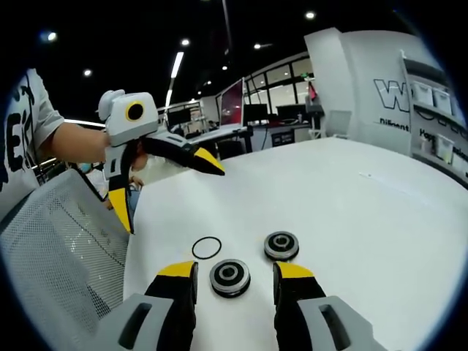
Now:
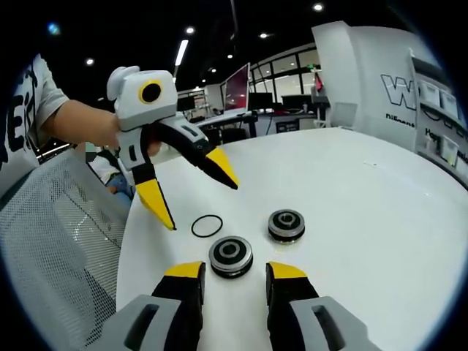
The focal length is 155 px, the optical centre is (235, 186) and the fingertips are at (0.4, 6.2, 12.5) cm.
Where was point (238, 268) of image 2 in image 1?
[237, 289]
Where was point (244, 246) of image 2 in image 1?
[242, 269]
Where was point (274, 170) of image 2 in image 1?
[270, 187]
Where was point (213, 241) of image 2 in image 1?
[213, 264]
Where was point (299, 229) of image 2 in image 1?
[293, 250]
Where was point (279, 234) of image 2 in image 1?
[275, 256]
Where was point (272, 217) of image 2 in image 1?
[267, 240]
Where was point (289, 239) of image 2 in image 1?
[285, 260]
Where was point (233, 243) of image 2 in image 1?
[232, 266]
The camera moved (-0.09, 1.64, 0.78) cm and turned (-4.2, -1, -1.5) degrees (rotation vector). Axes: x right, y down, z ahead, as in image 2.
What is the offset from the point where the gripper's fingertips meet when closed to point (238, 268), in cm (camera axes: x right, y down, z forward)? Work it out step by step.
Match in image 1: (237, 289)
Lens distortion: too large to triangulate
Estimated depth ~ 12.2 cm
Right of the camera ~ 0.3 cm
Down from the camera ~ 7.2 cm
From the fingertips = (right, down, depth) - fingertips = (0.3, 7.2, 12.2) - (0.4, 6.2, 12.5) = (-0.1, 1.0, -0.3) cm
Between the fingers? yes
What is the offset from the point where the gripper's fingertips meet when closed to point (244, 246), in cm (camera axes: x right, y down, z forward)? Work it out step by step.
Match in image 1: (242, 269)
Lens distortion: small
Corrected for the turn = (242, 269) rotated by (4.2, 1, 1.5) degrees = (242, 255)
Shift in y = 255 - 246 = 9 px, too small to triangulate
Estimated depth ~ 13.9 cm
Right of the camera ~ 0.9 cm
Down from the camera ~ 5.7 cm
From the fingertips = (right, down, depth) - fingertips = (0.9, 5.7, 13.9) - (0.4, 6.2, 12.5) = (0.5, -0.5, 1.4) cm
Between the fingers? maybe
